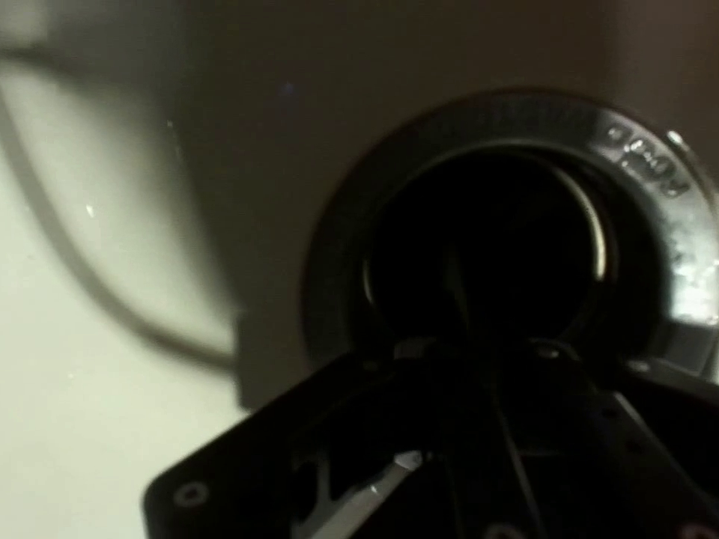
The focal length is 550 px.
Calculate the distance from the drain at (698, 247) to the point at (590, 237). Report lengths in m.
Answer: 0.026 m
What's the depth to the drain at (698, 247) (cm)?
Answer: 14.4 cm
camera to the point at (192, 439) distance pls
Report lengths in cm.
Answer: 15.8 cm
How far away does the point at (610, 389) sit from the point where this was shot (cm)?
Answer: 11.5 cm
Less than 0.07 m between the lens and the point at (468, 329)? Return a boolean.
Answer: False
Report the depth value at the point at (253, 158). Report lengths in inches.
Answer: 5.4 in
